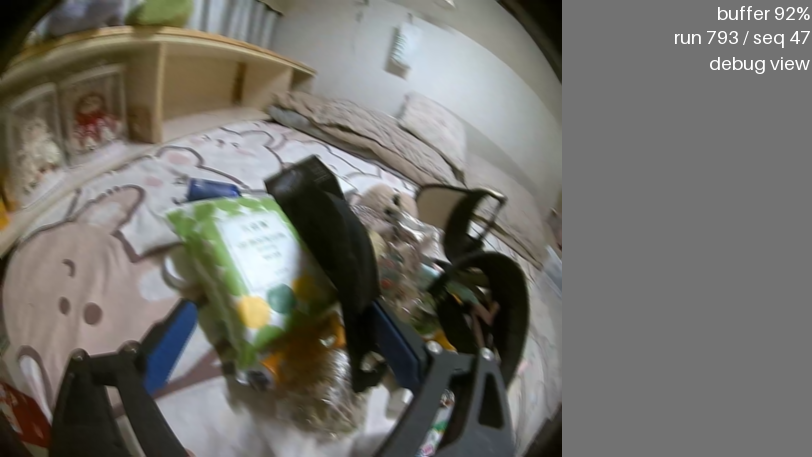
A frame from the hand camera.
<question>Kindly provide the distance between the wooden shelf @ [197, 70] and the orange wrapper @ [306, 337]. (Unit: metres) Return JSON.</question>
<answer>{"estimate_m": 0.912}</answer>
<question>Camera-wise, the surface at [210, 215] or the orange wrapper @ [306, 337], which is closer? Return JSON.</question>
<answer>{"estimate": "orange wrapper @ [306, 337]"}</answer>
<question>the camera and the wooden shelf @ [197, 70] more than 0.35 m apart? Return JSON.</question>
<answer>{"estimate": true}</answer>
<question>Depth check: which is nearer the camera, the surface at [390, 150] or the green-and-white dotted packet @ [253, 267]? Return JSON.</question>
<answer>{"estimate": "green-and-white dotted packet @ [253, 267]"}</answer>
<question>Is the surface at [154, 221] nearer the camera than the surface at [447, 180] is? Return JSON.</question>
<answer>{"estimate": true}</answer>
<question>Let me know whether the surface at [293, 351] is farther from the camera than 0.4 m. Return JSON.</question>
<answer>{"estimate": false}</answer>
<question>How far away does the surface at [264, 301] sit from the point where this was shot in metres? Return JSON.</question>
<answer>{"estimate_m": 0.163}</answer>
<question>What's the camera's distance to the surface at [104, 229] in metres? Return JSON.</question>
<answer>{"estimate_m": 0.223}</answer>
